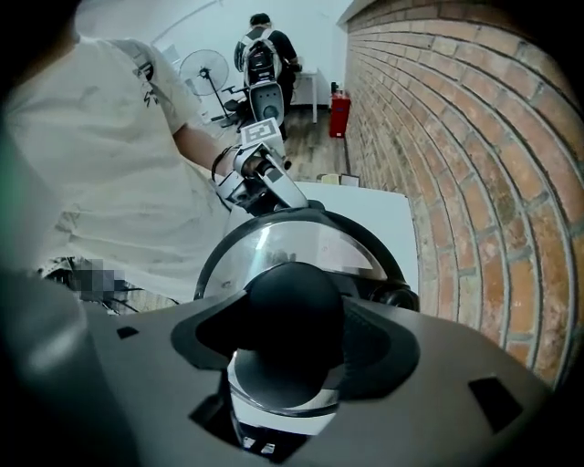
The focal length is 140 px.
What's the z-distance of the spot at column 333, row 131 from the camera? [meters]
1.51 meters
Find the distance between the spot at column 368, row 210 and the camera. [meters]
0.39 meters
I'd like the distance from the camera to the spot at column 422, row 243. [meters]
0.31 meters
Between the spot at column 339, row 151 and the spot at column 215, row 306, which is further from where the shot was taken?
The spot at column 339, row 151
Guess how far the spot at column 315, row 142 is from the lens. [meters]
1.58 meters
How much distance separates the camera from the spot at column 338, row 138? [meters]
1.56 meters
